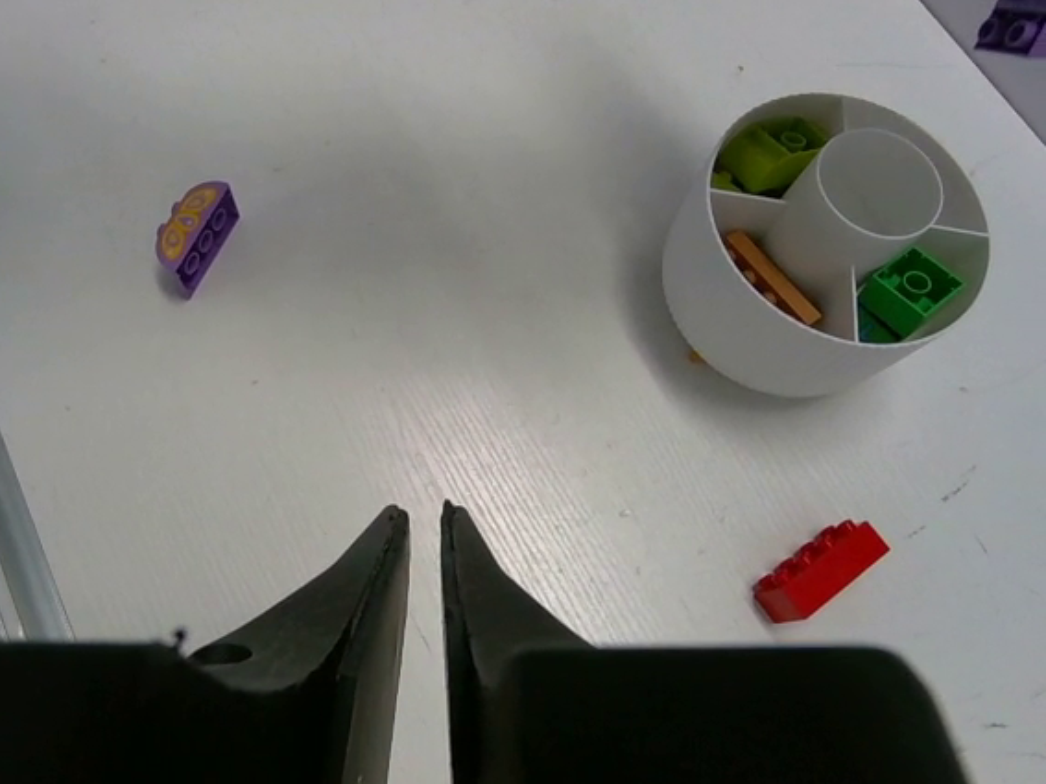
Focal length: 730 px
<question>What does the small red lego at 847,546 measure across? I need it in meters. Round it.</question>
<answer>Close to 0.03 m.</answer>
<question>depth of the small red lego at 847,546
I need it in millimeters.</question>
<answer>About 372 mm.</answer>
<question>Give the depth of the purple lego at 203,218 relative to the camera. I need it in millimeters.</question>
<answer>Depth: 402 mm.</answer>
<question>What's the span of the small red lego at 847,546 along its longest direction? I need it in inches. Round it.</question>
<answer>around 3 in</answer>
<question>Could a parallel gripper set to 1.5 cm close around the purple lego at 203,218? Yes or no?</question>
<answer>no</answer>
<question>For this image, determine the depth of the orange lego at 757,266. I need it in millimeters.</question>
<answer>Around 372 mm.</answer>
